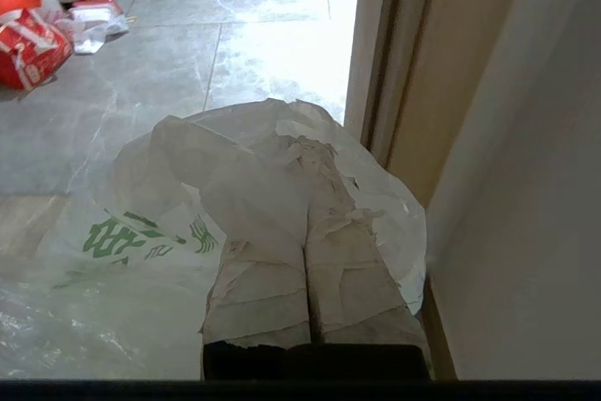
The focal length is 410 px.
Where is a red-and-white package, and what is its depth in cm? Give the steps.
Position in the image: (32, 49)
Endpoints: (0, 27), (50, 76)
Span in pixels = √((50 - 0)² + (76 - 27)²) = 70 px
Physical span ≈ 21.6 cm
Depth = focal length · physical span / span in pixels = 410 · 21.6 / 70 = 126.5 cm
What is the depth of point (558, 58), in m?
0.385
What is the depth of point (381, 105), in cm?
52.4
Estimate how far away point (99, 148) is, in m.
1.174
